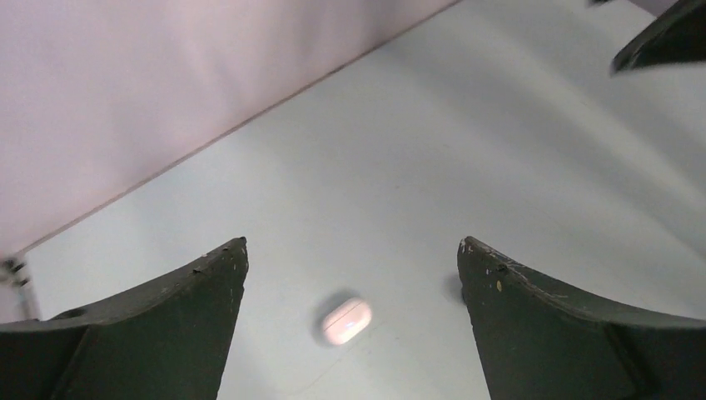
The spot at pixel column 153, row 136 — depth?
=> ~20.9 inches
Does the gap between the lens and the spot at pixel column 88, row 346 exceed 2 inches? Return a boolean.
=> True
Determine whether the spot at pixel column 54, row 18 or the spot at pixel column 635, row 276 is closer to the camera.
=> The spot at pixel column 54, row 18
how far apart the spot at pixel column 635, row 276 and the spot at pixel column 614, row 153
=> ~7.3 inches
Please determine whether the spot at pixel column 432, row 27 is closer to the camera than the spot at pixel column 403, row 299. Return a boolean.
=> False
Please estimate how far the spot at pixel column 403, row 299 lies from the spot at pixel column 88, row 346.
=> ~17.2 inches
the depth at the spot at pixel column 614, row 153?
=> ~20.9 inches
